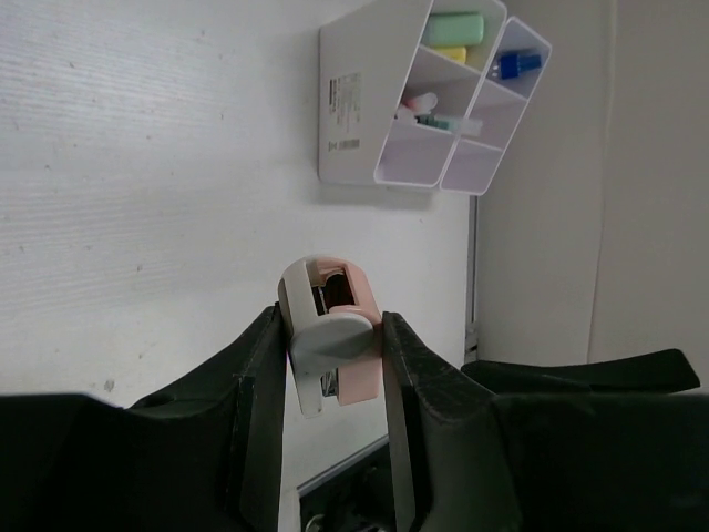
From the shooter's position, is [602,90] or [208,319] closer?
[208,319]

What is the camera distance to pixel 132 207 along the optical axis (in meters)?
0.295

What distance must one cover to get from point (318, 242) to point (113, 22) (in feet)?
0.744

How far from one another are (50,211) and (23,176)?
23 mm

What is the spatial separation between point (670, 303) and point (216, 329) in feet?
1.774

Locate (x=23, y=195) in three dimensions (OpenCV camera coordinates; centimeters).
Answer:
(-19.6, -4.5, 25.1)

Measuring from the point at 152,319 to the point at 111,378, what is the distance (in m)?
0.047

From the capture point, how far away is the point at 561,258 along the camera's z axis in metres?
0.623

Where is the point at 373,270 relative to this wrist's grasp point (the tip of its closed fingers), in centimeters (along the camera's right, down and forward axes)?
(2.4, -1.8, 32.9)

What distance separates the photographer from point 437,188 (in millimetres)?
427

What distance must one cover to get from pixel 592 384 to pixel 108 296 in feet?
0.987

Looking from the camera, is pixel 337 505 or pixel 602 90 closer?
pixel 337 505

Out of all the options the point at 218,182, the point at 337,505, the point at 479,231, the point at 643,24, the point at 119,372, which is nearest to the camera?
the point at 119,372

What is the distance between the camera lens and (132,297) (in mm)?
301

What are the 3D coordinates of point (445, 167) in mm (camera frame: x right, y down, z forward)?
(84, -100, 414)

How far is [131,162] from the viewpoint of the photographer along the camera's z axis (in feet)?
0.954

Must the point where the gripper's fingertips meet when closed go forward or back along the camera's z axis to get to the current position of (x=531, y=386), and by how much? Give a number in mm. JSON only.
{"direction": "forward", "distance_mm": 69}

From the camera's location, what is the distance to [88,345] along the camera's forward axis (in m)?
0.285

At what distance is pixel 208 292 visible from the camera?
342 millimetres

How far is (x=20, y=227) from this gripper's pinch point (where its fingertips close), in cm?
22.2

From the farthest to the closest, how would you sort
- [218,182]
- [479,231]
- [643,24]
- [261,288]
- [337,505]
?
[479,231] > [643,24] > [337,505] > [261,288] > [218,182]

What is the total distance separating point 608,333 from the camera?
0.592m

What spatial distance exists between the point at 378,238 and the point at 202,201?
206 mm

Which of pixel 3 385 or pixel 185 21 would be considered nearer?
pixel 3 385

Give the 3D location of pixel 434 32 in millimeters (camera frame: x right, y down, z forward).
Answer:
(65, -200, 360)

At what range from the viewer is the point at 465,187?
1.562 ft

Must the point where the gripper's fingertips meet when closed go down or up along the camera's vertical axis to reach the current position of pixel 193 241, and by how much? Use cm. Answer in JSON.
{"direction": "up", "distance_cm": 4.0}
